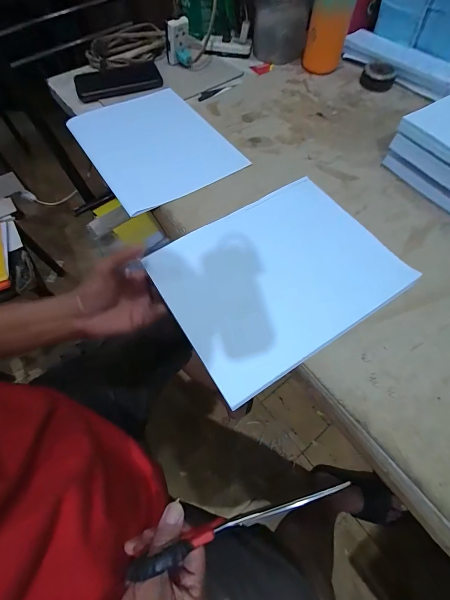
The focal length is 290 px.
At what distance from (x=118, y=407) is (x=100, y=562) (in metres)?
0.248

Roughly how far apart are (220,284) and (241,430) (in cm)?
72.1

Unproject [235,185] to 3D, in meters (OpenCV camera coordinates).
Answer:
(0.017, -0.180, 0.460)

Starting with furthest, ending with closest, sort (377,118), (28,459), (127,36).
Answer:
(127,36)
(377,118)
(28,459)

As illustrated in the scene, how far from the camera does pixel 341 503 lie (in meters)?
0.779

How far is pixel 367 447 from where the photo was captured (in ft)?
0.977

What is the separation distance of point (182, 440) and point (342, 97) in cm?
97.8

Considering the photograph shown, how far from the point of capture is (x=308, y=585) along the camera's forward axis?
0.412 m

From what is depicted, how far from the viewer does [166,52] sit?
0.590 meters

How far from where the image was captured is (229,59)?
61.8 cm

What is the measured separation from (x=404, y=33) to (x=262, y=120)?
33.4 cm

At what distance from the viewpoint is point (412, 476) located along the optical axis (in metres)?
0.272

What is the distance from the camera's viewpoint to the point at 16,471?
0.893ft

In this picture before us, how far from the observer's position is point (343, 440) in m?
0.900

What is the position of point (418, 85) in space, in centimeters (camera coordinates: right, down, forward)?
(34.9, -38.7, 52.9)

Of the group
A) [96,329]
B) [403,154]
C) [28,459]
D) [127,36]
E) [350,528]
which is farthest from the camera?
[350,528]

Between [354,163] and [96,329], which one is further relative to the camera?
[354,163]

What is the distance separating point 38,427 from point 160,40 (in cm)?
74.2

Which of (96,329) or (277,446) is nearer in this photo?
(96,329)

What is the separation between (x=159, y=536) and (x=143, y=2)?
1.031 metres

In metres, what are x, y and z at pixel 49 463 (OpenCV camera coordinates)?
(-0.185, 0.172, 0.309)

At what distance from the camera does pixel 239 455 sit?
0.910 metres

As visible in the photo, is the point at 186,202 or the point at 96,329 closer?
the point at 96,329
